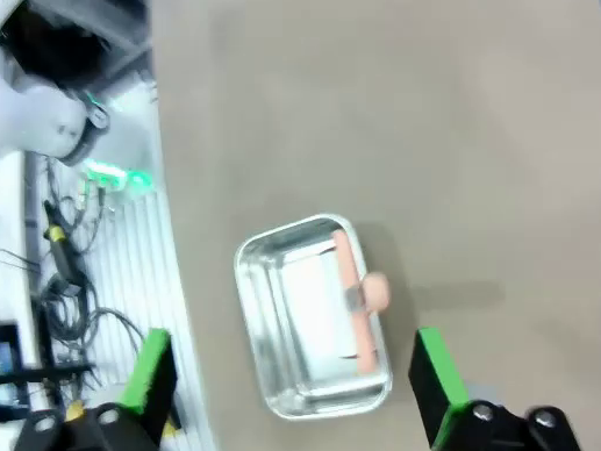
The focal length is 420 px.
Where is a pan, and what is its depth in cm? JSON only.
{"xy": [310, 314], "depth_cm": 44.2}
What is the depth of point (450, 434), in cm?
9.0
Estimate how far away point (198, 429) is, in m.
0.661
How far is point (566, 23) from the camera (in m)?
0.357
